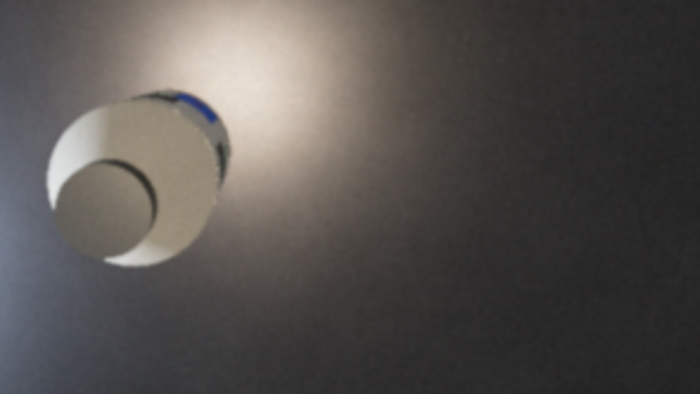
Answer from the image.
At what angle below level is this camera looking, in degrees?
About 79 degrees

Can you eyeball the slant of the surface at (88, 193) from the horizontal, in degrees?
About 0 degrees

